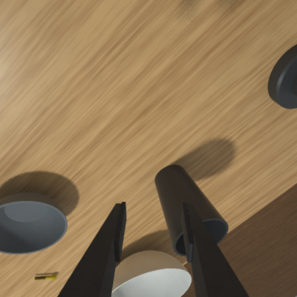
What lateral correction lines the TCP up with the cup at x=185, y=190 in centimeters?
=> Estimate: 4.2 cm to the right.
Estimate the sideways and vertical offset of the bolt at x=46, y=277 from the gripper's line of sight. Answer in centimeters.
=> 18.9 cm to the left and 30.7 cm down.
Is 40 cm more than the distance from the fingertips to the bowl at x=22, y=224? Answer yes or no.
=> yes
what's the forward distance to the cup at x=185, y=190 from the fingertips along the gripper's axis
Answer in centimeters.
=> It's 17.4 cm.
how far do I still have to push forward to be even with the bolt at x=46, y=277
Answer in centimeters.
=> 20.6 cm or so.
